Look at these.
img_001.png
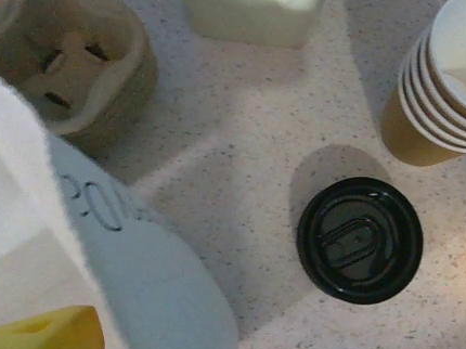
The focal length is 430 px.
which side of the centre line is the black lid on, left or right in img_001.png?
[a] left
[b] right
[b] right
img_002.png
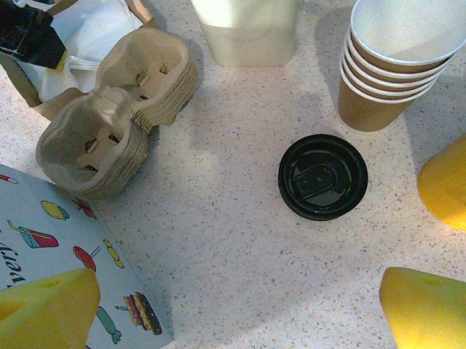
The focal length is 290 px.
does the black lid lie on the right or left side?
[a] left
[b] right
[b] right
